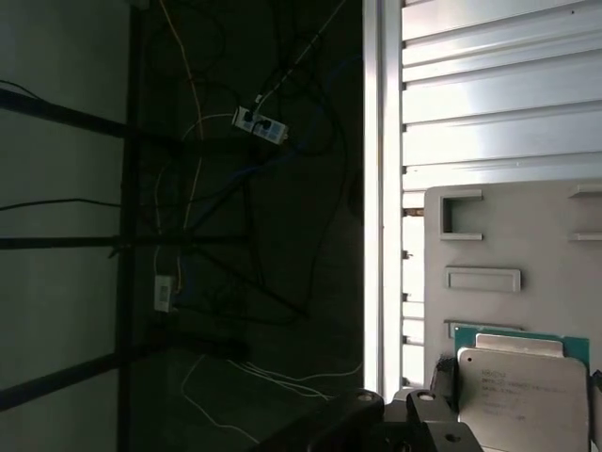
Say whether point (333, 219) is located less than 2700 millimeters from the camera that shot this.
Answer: yes
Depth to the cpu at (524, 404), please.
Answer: 123 millimeters
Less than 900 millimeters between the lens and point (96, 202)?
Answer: no
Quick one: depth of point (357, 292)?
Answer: 1145 millimeters
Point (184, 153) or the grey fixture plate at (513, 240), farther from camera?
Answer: point (184, 153)
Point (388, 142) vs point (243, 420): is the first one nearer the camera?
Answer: yes
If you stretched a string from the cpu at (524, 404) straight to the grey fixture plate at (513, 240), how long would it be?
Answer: 196 millimeters
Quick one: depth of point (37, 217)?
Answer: 1268 millimeters
